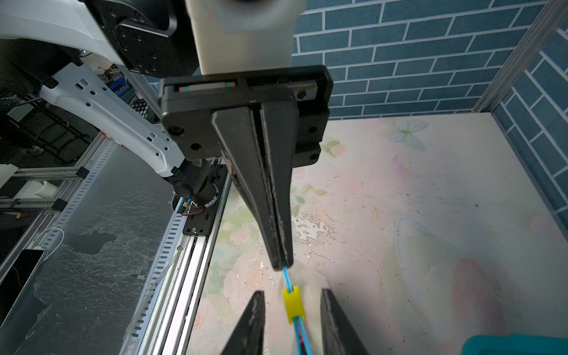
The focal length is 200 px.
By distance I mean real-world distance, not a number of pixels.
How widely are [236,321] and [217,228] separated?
198 mm

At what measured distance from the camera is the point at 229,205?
1.717 feet

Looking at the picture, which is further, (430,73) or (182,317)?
(430,73)

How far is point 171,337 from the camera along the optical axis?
1.275 feet

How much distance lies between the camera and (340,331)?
68 millimetres

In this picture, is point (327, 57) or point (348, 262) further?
point (327, 57)

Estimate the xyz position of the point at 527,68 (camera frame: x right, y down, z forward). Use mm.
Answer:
(569, -265, 479)

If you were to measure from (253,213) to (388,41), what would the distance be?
0.57 metres

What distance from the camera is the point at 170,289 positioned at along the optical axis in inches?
17.15

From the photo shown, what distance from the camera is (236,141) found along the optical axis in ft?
0.31

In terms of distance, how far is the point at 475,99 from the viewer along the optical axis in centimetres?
58.4

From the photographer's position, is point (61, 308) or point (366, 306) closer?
point (366, 306)

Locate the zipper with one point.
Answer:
(286, 277)

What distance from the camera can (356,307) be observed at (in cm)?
37.1

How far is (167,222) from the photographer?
0.52 meters

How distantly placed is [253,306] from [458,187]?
0.55m

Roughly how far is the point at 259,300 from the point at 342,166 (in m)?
0.48

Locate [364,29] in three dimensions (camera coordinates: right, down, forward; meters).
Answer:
(0.176, -0.341, 0.464)
